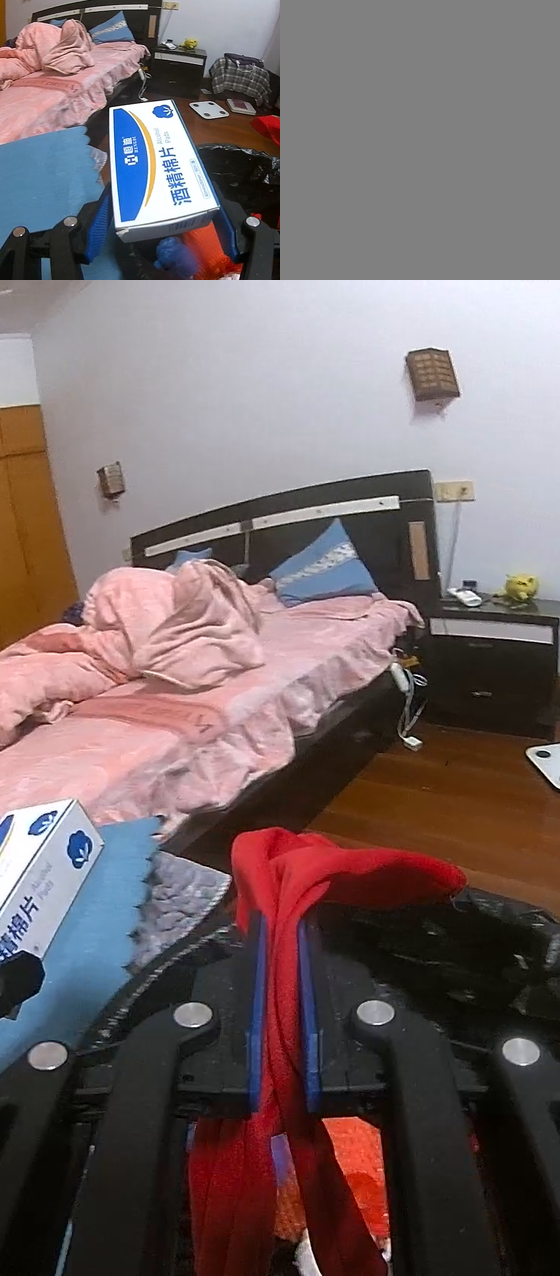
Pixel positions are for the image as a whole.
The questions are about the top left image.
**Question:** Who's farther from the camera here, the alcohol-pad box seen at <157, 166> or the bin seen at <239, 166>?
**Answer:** The bin

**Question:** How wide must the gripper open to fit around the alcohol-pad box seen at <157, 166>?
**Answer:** 2.1 inches

